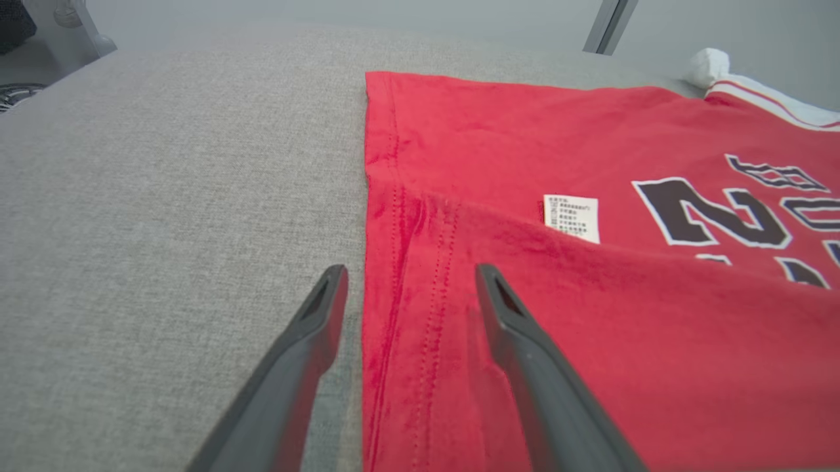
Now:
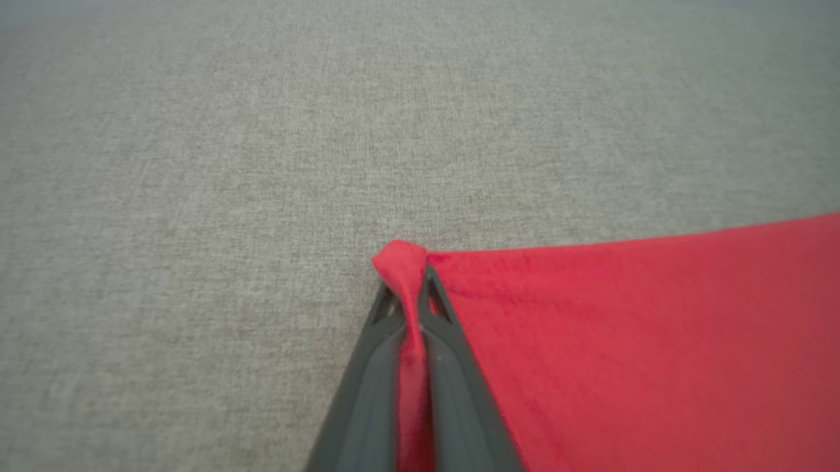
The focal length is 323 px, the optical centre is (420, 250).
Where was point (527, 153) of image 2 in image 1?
[461, 68]
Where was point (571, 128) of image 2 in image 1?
[486, 65]
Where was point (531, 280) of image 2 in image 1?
[448, 92]
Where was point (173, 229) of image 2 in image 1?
[300, 69]
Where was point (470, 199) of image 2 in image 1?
[429, 74]
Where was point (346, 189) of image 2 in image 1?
[375, 67]
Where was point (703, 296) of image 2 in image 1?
[526, 103]
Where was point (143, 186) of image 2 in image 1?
[287, 60]
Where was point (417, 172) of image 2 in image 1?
[407, 67]
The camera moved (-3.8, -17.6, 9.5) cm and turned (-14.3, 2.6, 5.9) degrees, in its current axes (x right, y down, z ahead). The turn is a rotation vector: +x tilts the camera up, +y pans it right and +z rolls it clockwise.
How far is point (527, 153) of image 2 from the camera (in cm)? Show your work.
Match in image 1: (461, 68)
Lens distortion: small
With the camera's turn undone = (461, 68) rotated by (14.3, -2.6, -5.9) degrees = (426, -61)
Shift in y = -61 - 153 = -214 px
Pixels from centre = -61 - 250 = -311 px
Depth = (focal length × move down - pixels from centre × move ahead) / shift = (323 × (-17.6) - (-311) × 9.5) / (-214) = (-5684.8 - (-2954.5)) / (-214) = -2730.3 / (-214) = 12.8 cm
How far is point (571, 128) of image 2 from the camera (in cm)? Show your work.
Match in image 1: (486, 65)
Lens distortion: small
With the camera's turn undone = (486, 65) rotated by (14.3, -2.6, -5.9) degrees = (455, -68)
Shift in y = -68 - 128 = -196 px
Pixels from centre = -68 - 250 = -318 px
Depth = (focal length × move down - pixels from centre × move ahead) / shift = (323 × (-17.6) - (-318) × 9.5) / (-196) = (-5684.8 - (-3021)) / (-196) = -2663.8 / (-196) = 13.6 cm
